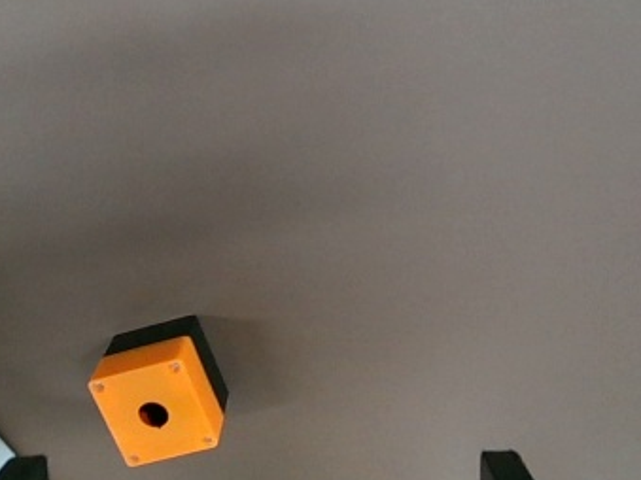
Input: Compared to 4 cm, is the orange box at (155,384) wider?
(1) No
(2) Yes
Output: 2
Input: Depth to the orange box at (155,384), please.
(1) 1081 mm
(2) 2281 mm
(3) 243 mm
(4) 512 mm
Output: 4
